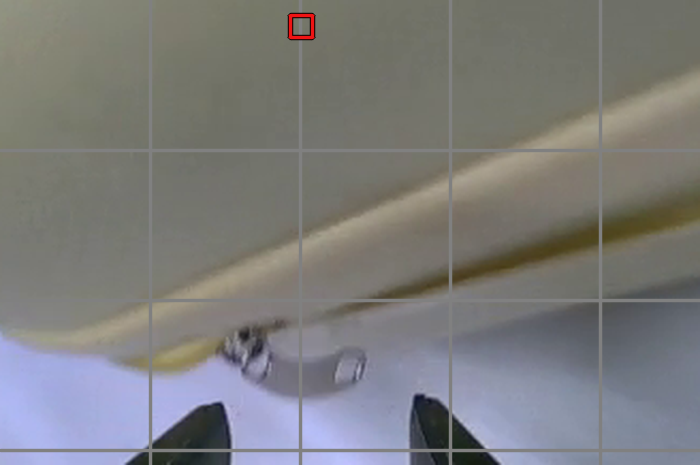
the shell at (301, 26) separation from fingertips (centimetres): 7.7
